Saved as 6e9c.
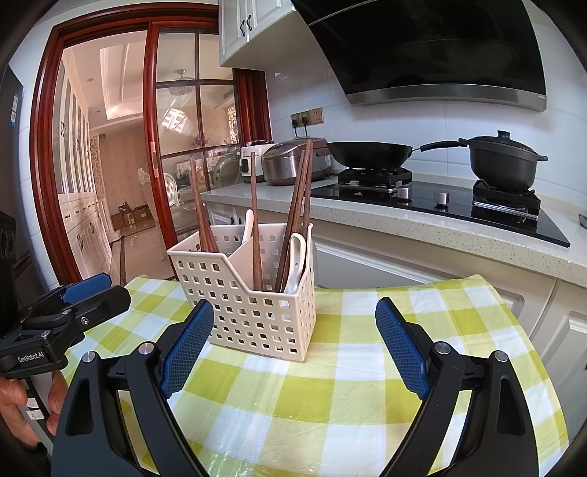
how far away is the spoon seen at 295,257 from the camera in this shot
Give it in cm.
Seen from the camera, the spoon seen at 295,257 lies at a depth of 24.5 cm.

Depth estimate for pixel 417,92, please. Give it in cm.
From the lens, pixel 417,92 is about 64.7 cm away.

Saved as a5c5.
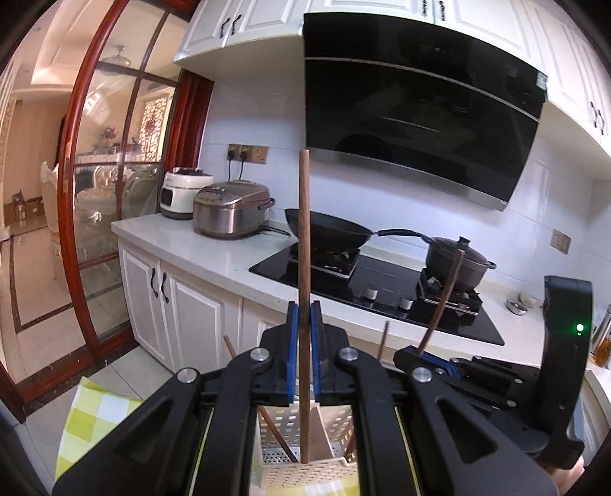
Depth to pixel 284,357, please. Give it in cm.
From where the picture was taken, pixel 284,357 is about 8.0 cm away.

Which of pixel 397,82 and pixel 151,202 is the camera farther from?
Between pixel 397,82 and pixel 151,202, the greater distance from the camera belongs to pixel 151,202.

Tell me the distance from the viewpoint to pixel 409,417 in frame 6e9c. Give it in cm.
The distance between the lens and pixel 409,417 in frame 6e9c is 15.0 cm.

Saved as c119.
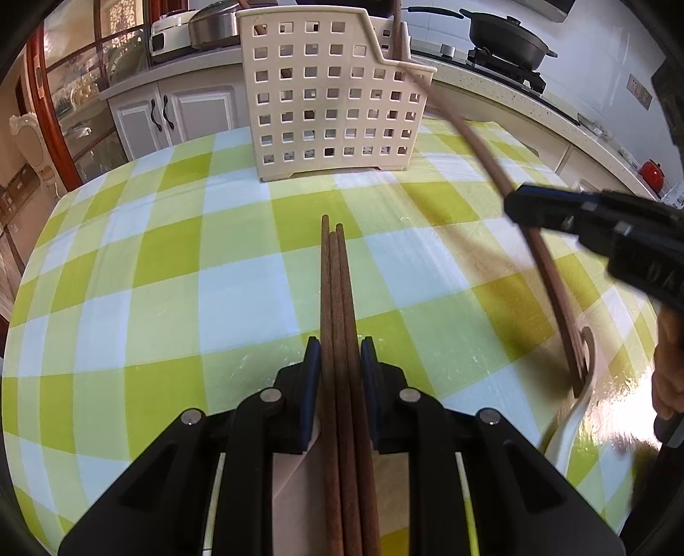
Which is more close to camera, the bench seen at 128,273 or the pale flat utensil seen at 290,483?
Between the bench seen at 128,273 and the pale flat utensil seen at 290,483, the one closer to the camera is the pale flat utensil.

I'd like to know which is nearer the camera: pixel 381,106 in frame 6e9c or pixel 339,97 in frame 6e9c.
Of pixel 381,106 in frame 6e9c and pixel 339,97 in frame 6e9c, the camera is closer to pixel 381,106 in frame 6e9c.

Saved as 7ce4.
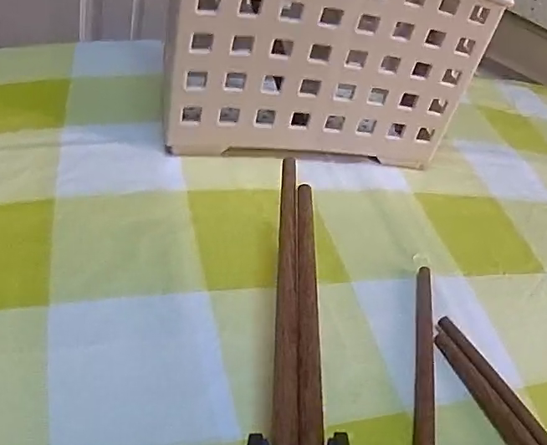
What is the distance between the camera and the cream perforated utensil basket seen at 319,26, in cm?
From the viewpoint of this photo, the cream perforated utensil basket seen at 319,26 is 20.7 cm away.

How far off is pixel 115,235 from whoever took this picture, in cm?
The range from the camera to pixel 115,235 is 19.5 cm.

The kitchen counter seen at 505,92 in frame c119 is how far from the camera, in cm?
The kitchen counter seen at 505,92 in frame c119 has a depth from the camera of 32.2 cm.

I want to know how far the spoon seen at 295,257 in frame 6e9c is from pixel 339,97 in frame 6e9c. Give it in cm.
The distance separating the spoon seen at 295,257 in frame 6e9c and pixel 339,97 in frame 6e9c is roughly 111.9 cm.

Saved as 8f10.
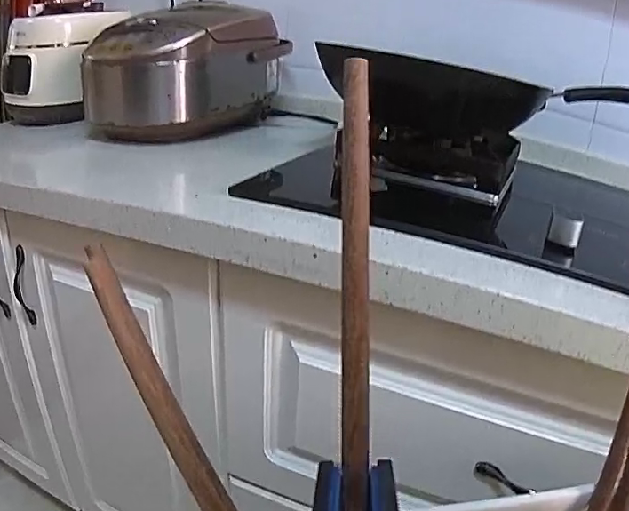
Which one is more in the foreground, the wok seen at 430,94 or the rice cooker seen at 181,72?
In this photo, of the wok seen at 430,94 and the rice cooker seen at 181,72, the one closer to the camera is the wok.

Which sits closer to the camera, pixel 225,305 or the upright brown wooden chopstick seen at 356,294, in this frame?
Out of pixel 225,305 and the upright brown wooden chopstick seen at 356,294, closest to the camera is the upright brown wooden chopstick seen at 356,294.

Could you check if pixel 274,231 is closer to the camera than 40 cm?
No.

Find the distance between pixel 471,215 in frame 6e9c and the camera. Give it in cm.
Along the camera's viewing axis, pixel 471,215 in frame 6e9c is 38.0 cm out.

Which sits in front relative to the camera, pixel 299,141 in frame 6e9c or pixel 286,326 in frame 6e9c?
In the depth comparison of pixel 299,141 in frame 6e9c and pixel 286,326 in frame 6e9c, the closer one is pixel 286,326 in frame 6e9c.

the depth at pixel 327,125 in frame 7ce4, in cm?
The camera depth at pixel 327,125 in frame 7ce4 is 24.8 cm.

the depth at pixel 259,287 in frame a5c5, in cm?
The camera sees pixel 259,287 in frame a5c5 at a depth of 59.1 cm.

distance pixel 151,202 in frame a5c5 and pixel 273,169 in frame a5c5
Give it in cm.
The estimated distance from pixel 273,169 in frame a5c5 to pixel 151,202 in frame a5c5 is 78.6 cm.

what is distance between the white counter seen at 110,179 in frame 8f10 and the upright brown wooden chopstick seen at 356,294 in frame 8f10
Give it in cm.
The distance of the white counter seen at 110,179 in frame 8f10 from the upright brown wooden chopstick seen at 356,294 in frame 8f10 is about 59.2 cm.

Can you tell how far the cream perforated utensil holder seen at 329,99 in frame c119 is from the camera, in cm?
The distance between the lens and the cream perforated utensil holder seen at 329,99 in frame c119 is 16.0 cm.

